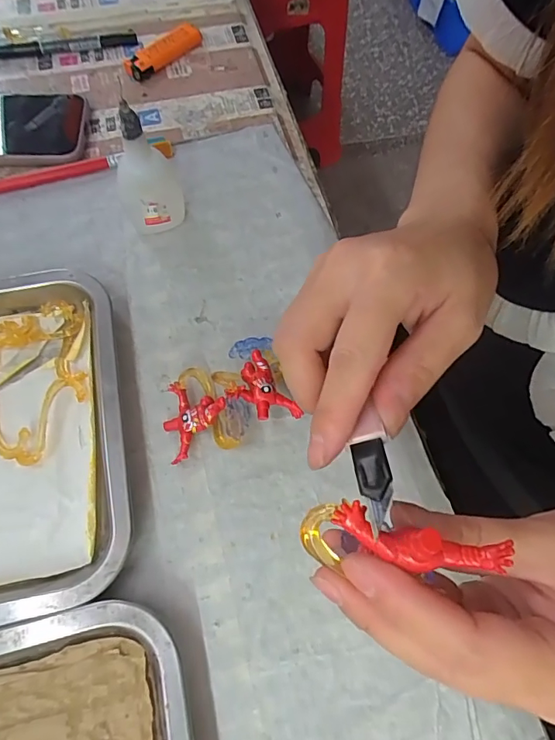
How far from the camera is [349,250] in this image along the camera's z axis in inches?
6.82

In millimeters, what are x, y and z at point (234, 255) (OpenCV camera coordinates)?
(-33, -88, 347)

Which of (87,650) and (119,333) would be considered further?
(119,333)

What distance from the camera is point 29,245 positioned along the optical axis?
34.6 cm

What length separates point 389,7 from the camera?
1.883m

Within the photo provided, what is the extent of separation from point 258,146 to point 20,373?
267 millimetres

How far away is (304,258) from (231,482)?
0.173 metres

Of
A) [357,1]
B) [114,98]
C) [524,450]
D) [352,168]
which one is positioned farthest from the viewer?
[357,1]

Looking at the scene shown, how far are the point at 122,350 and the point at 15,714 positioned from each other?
0.204 m

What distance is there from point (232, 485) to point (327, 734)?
5.15 inches

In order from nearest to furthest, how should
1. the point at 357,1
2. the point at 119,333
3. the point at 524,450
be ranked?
the point at 524,450
the point at 119,333
the point at 357,1

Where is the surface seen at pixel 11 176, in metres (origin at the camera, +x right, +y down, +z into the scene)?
(-0.222, -0.161, 0.367)

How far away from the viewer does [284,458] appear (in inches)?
11.40

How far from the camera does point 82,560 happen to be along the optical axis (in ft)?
0.840

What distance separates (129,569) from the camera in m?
0.260

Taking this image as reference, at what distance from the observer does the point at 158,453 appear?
28.7cm

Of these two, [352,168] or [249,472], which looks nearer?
[249,472]

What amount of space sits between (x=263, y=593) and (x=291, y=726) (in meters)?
0.060

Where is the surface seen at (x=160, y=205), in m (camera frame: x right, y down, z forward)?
(-0.086, -0.122, 0.330)

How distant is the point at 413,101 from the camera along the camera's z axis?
1.631m

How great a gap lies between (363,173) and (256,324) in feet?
4.134

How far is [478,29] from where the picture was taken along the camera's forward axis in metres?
0.269

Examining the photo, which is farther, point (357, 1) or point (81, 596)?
point (357, 1)
